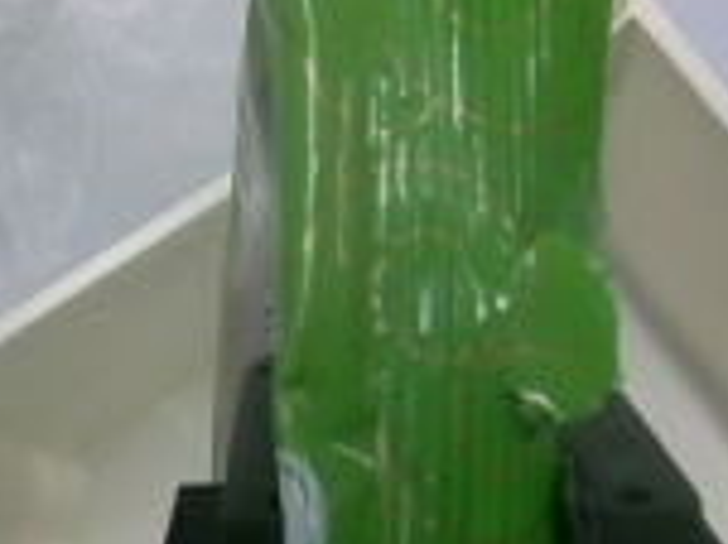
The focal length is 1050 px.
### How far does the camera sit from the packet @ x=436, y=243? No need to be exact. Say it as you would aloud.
Eighty-one millimetres

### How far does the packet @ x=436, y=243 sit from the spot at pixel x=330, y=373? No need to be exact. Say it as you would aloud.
Thirteen millimetres

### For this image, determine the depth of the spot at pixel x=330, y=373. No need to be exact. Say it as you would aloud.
Seventy-eight millimetres

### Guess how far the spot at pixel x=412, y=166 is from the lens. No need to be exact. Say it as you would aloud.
Eighty-two millimetres

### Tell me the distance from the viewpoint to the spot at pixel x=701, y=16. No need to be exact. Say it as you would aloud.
Three hundred five millimetres

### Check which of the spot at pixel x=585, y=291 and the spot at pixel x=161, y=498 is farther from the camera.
The spot at pixel x=161, y=498

